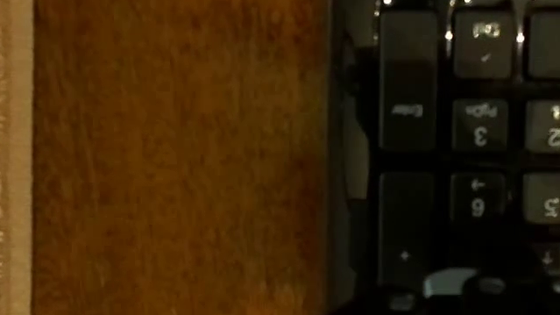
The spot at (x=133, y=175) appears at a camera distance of 7.5 inches.
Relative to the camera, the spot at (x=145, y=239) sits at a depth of 7.6 inches.
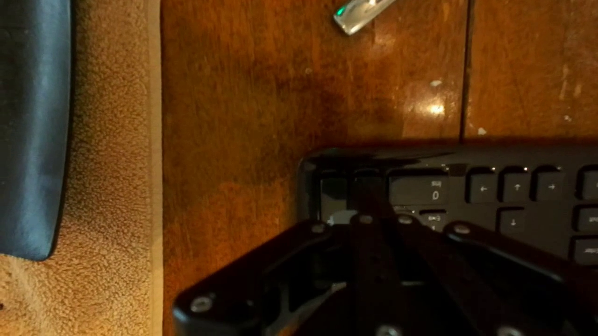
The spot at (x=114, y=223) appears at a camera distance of 7.9 inches.
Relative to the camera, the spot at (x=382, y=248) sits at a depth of 4.0 inches.
